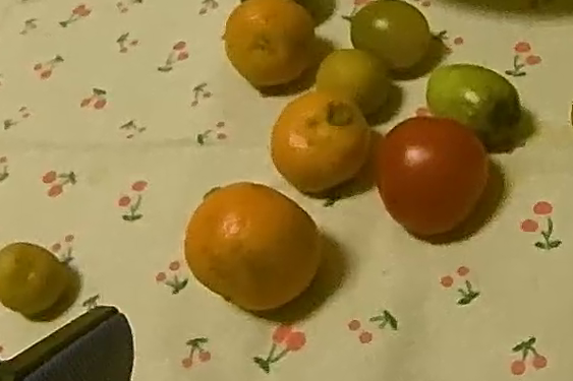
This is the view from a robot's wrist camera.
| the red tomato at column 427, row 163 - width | 0.037 metres. |
